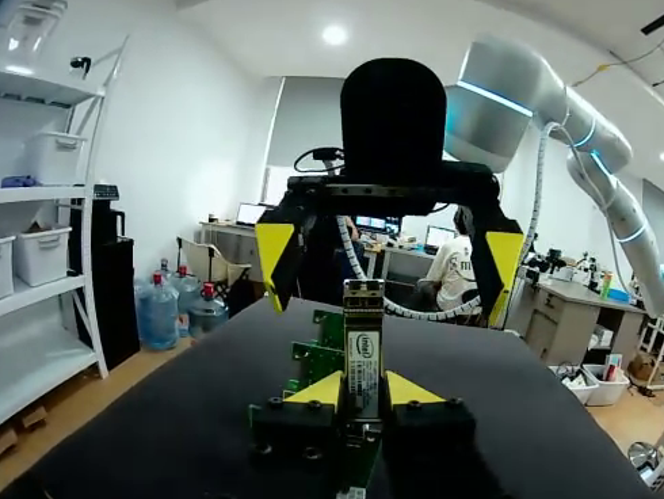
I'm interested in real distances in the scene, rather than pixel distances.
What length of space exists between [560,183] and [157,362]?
4124 mm

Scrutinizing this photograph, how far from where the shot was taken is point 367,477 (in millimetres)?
110

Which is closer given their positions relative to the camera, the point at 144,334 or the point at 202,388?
the point at 202,388

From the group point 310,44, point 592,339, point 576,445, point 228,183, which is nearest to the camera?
point 576,445

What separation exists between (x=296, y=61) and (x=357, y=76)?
10.297 ft

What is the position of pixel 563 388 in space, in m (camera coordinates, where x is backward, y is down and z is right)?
(-0.359, 0.262, 0.433)

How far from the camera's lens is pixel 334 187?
0.611ft

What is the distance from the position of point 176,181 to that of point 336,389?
257.0 cm

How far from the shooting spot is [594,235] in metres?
2.352

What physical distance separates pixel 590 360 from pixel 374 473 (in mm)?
2408

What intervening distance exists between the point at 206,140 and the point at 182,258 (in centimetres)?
116.8

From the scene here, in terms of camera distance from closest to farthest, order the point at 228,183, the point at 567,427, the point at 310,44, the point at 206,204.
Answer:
the point at 567,427 < the point at 310,44 < the point at 206,204 < the point at 228,183

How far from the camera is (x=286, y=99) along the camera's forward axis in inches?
123.54

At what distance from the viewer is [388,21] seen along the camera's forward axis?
65.34 inches

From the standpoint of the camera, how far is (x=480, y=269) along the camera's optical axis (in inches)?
4.98

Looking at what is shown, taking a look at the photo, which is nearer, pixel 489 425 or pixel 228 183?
pixel 489 425

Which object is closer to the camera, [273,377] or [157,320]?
[273,377]

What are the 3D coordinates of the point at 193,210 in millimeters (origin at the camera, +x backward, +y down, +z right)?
(-2497, -381, -1339)

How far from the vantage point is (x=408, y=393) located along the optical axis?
0.343 feet

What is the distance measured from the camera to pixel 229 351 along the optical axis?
1.413 ft

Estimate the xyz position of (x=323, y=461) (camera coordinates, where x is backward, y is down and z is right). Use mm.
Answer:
(-73, 68, -5)

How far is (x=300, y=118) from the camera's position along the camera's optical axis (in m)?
3.132

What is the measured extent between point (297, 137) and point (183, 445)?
3.326 m
